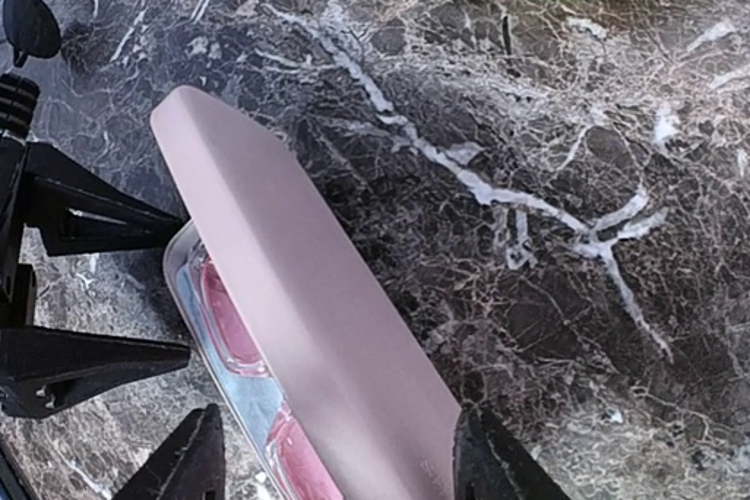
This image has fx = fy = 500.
What is the two-direction offset between the gripper axis and the pink case at [375, 408]? Measure in meters.
Correction is 0.008 m to the right and 0.001 m up.
how much further does the gripper need to advance to be level with the pink case at [375, 408]
Measure in meters.
Still 0.006 m.
